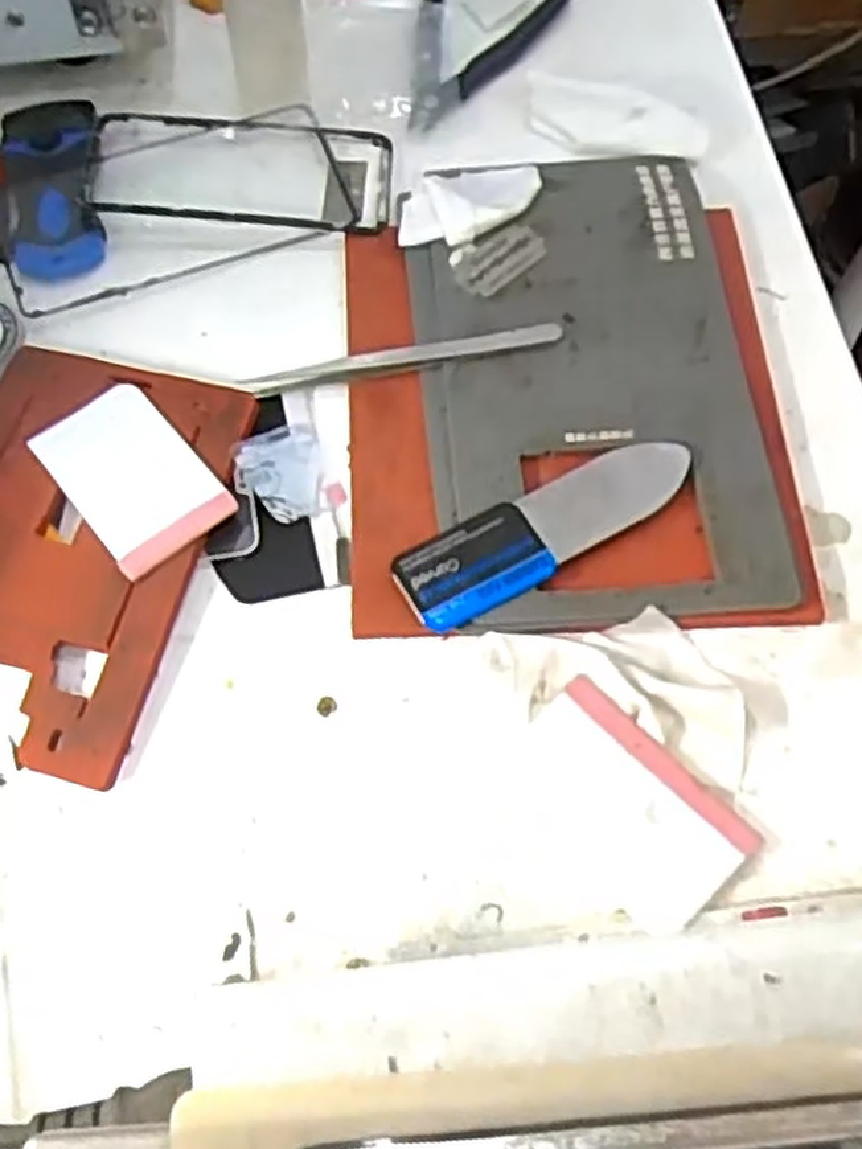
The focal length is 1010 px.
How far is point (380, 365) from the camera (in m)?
0.406
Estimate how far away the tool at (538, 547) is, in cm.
37.8
